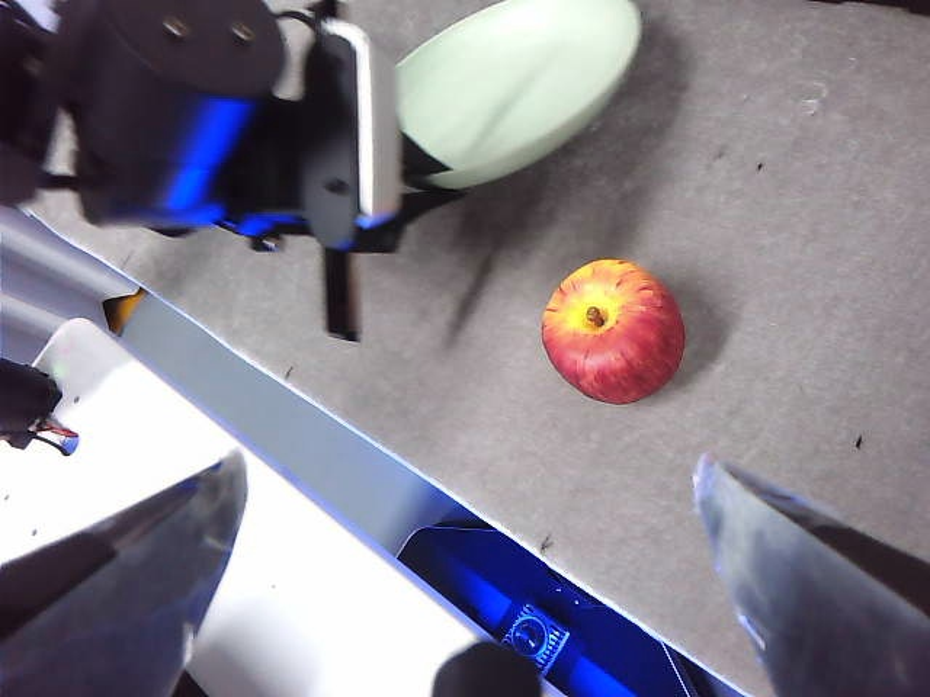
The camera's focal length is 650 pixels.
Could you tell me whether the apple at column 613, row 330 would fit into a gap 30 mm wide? no
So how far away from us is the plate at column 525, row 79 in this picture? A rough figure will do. Depth: 41 cm.
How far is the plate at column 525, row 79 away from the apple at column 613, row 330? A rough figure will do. Close to 19 cm.
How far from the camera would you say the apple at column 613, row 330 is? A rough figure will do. The apple at column 613, row 330 sits about 31 cm away.
